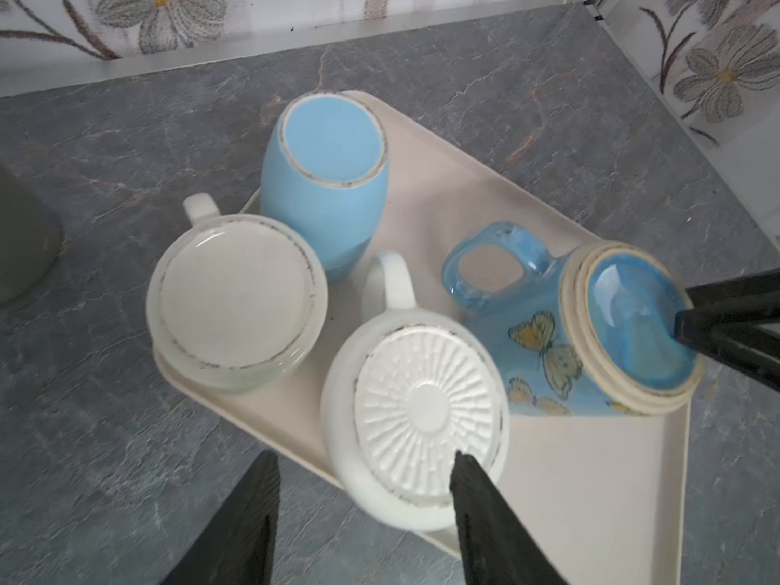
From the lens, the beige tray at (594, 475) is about 25.7 centimetres away.
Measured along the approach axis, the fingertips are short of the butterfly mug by 6.7 centimetres.
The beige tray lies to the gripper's right.
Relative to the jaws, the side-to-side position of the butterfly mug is 9.4 centimetres right.
